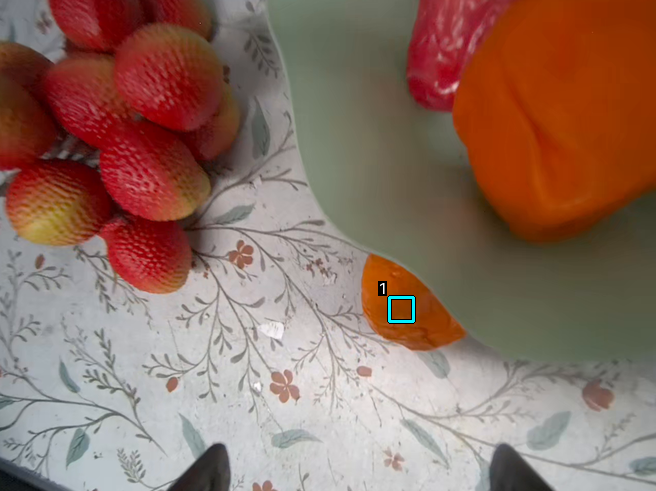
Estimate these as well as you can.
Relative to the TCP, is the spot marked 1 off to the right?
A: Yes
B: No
A
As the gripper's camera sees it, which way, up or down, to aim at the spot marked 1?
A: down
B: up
B
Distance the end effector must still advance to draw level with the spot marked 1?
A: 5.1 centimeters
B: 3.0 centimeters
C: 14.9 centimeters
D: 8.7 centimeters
A
